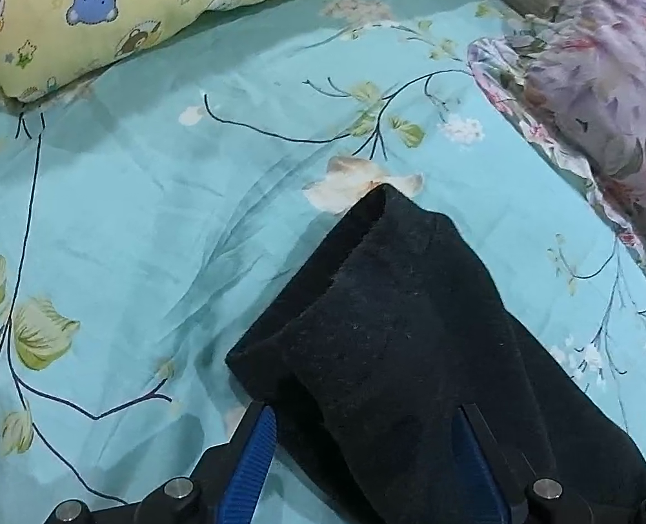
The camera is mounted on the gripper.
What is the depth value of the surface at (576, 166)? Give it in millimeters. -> 313 mm.
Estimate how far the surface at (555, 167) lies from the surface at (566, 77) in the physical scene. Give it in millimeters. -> 92 mm.
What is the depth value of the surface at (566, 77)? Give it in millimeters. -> 291 mm.
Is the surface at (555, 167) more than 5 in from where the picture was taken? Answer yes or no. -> Yes.
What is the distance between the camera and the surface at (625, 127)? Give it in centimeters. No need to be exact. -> 28 cm.
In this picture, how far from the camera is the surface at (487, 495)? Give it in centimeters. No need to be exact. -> 7 cm.
